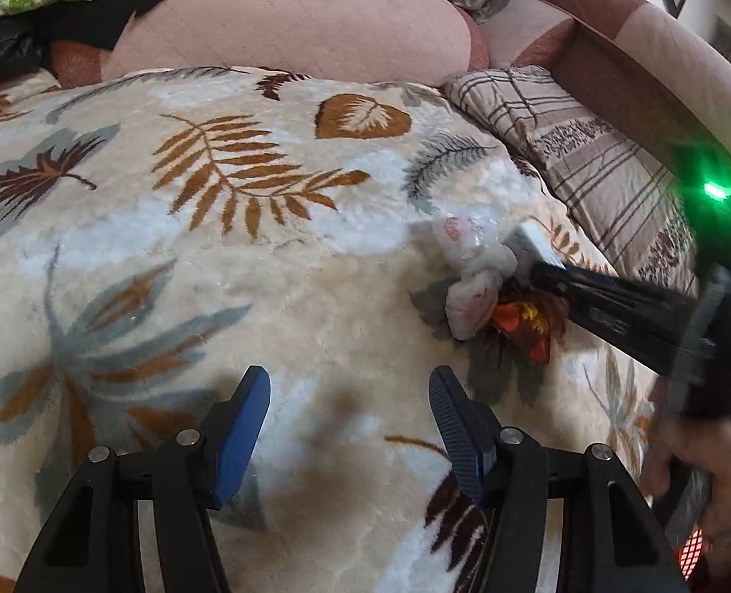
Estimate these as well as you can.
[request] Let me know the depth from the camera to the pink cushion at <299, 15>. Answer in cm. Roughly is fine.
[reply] Roughly 31 centimetres from the viewpoint.
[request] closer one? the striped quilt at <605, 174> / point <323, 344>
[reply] The nearer one is point <323, 344>.
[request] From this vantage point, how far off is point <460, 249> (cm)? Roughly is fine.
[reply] It's about 20 centimetres away.
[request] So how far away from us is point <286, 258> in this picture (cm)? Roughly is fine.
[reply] The camera is 18 centimetres from point <286, 258>.
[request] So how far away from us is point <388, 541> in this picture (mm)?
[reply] About 112 millimetres from the camera.
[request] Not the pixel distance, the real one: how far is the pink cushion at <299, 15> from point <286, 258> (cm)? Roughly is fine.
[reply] It's about 39 centimetres.
